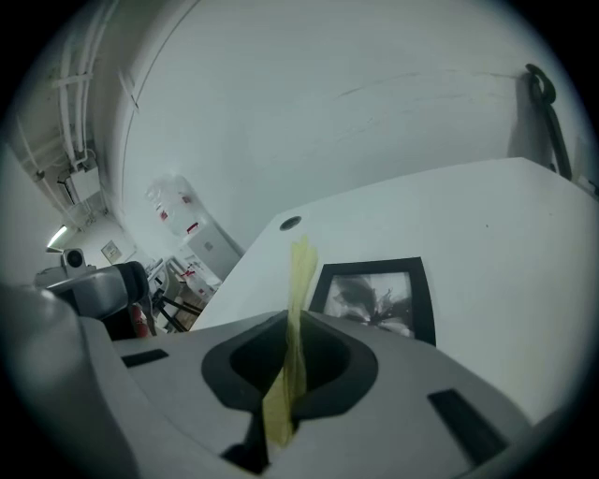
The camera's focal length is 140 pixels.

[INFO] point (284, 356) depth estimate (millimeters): 94
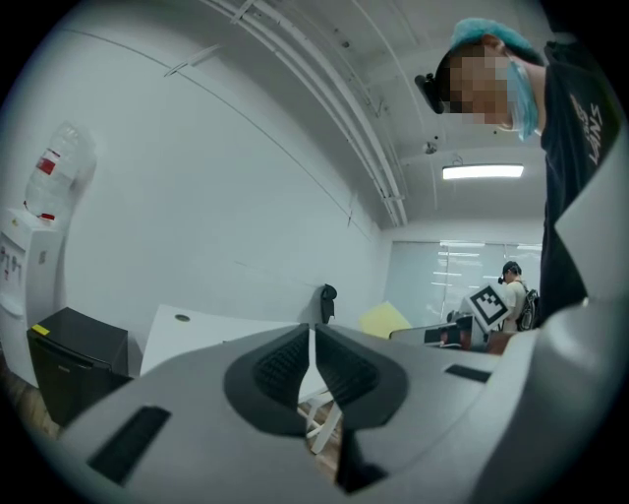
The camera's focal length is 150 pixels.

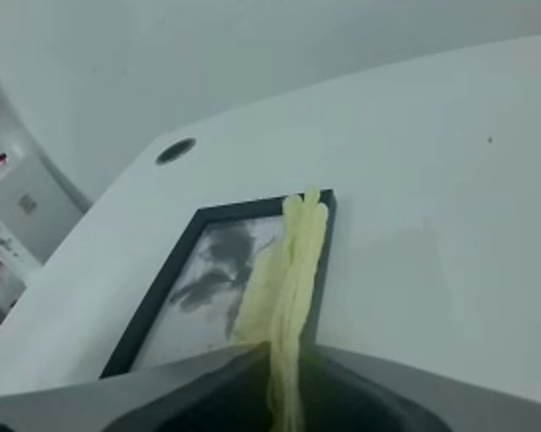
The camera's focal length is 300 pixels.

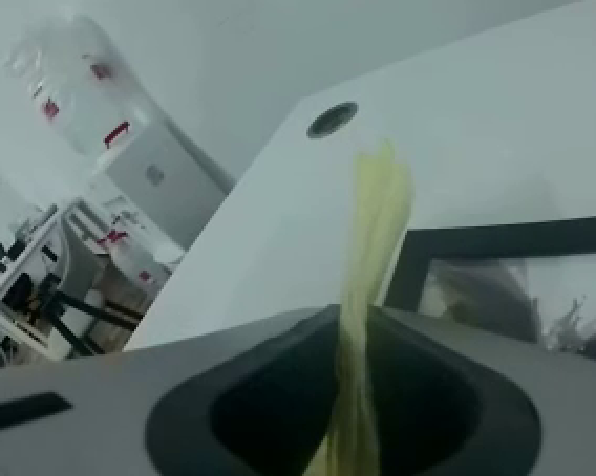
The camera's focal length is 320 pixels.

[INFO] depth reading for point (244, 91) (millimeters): 816
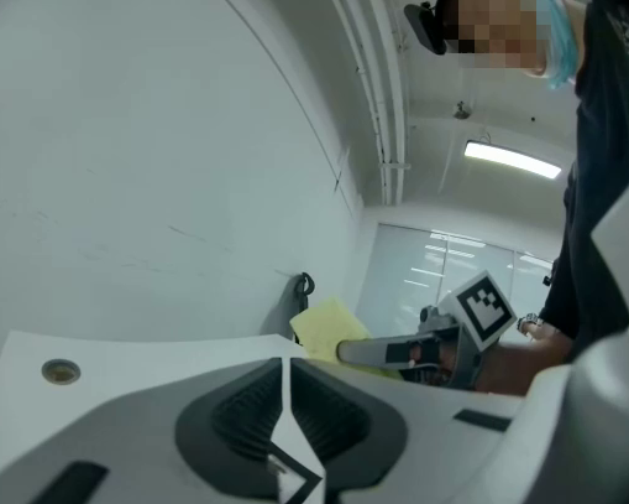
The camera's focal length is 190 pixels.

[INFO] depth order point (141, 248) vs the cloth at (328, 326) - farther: point (141, 248)
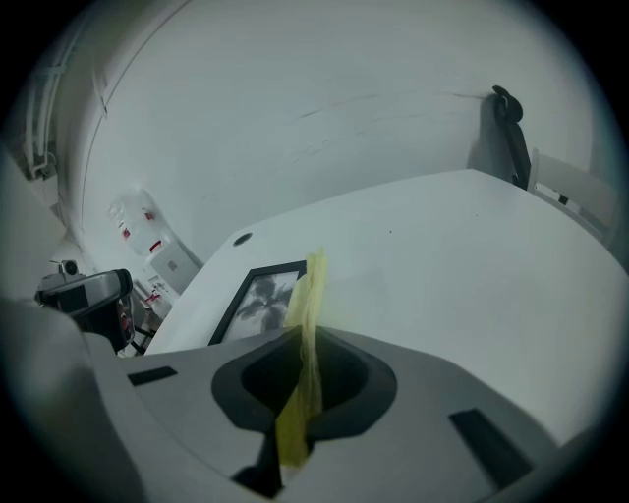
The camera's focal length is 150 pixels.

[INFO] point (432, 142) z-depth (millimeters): 470
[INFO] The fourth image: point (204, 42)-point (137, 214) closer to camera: point (204, 42)
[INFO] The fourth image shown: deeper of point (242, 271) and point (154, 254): point (154, 254)
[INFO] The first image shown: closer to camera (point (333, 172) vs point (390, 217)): point (390, 217)
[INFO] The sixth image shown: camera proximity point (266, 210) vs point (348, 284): point (348, 284)
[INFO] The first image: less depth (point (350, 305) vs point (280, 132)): point (350, 305)
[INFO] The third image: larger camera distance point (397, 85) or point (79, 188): point (79, 188)
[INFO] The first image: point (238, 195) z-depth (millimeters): 819
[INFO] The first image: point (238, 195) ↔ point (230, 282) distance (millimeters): 683
